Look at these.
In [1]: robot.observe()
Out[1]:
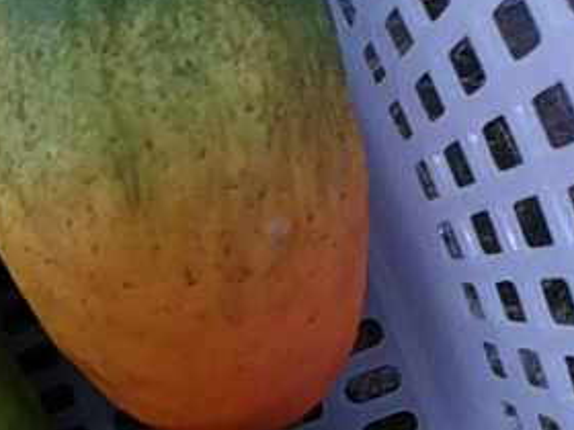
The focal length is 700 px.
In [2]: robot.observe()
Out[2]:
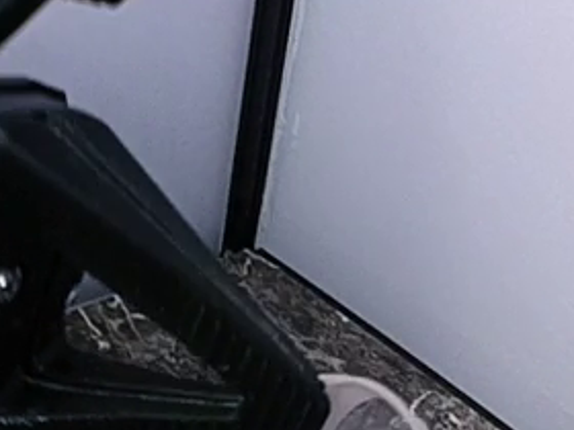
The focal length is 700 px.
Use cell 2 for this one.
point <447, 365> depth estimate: 27.1 in
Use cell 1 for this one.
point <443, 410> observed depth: 5.1 in
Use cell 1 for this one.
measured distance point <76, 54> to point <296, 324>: 1.7 in
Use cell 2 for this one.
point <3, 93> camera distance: 5.1 in
